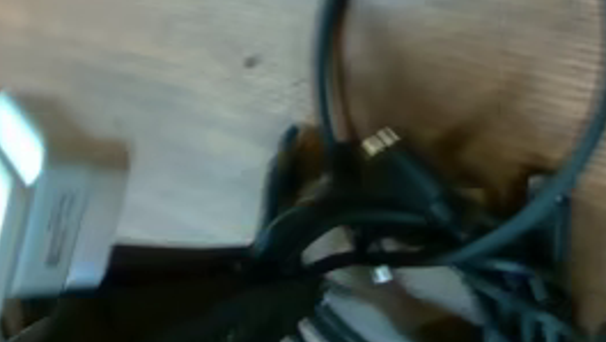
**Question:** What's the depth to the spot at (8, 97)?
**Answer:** roughly 18.8 centimetres

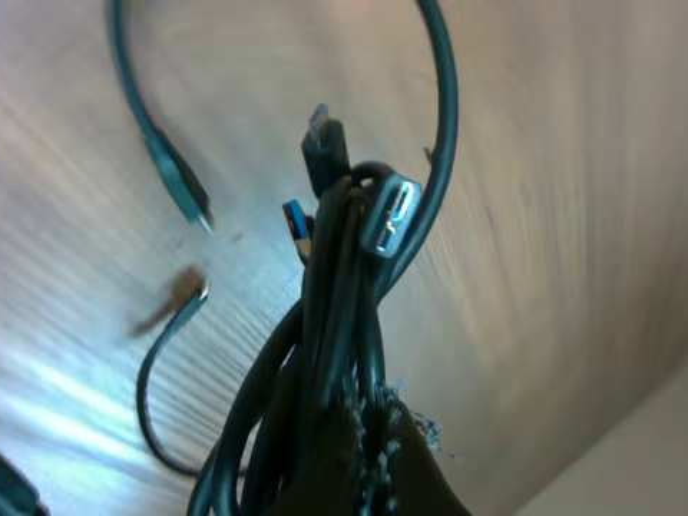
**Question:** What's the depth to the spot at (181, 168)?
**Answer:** roughly 22.9 centimetres

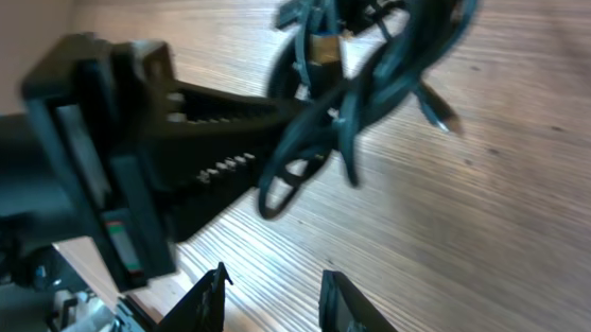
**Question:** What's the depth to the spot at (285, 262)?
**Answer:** roughly 39.1 centimetres

